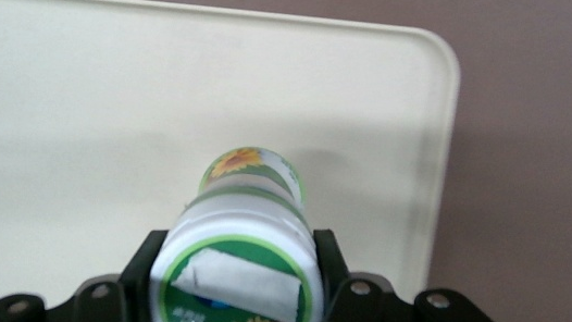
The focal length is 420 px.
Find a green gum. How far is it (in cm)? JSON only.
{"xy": [239, 258], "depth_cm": 12.3}
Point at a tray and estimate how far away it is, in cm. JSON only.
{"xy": [47, 89], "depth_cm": 29.7}
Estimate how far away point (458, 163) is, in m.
0.301
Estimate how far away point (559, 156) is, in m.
0.299
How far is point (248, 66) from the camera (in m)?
0.293
